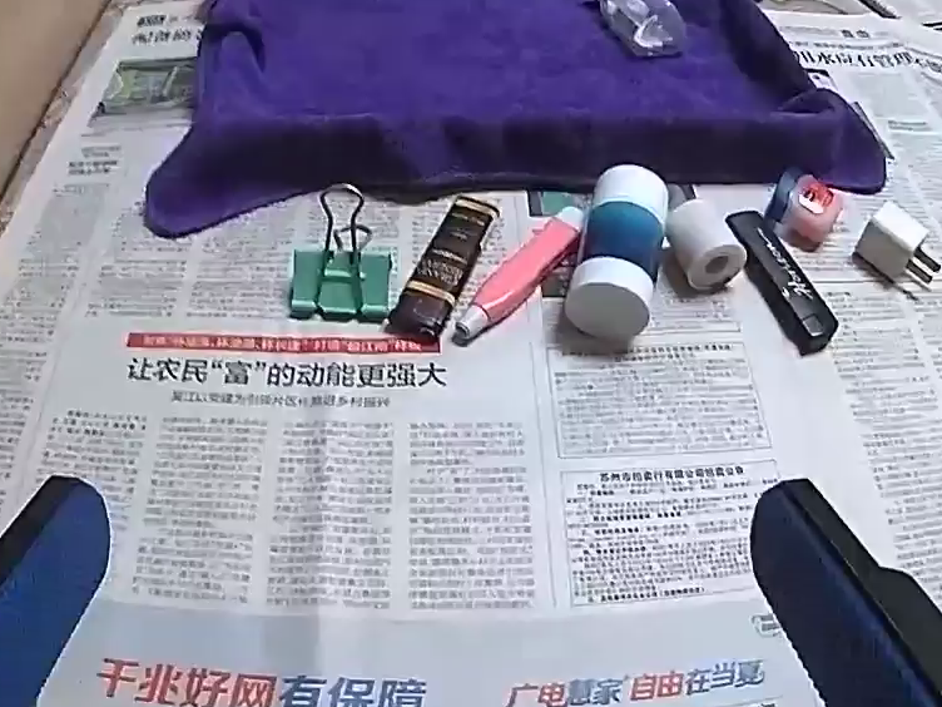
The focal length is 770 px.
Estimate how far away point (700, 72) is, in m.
0.454
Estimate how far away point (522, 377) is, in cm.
30.8
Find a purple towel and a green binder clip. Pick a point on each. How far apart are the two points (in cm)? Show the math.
Purple towel: pixel (425, 70), depth ≈ 44.8 cm
Green binder clip: pixel (333, 280), depth ≈ 33.3 cm
Offset in the image plane ≈ 12.8 cm
Depth offset = 44.8 - 33.3 = 11.5 cm
Straight-line distance = sqrt(offset in the image plane^2 + depth offset^2) = sqrt(12.8^2 + 11.5^2) = 17.2 cm
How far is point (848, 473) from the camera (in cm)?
27.3
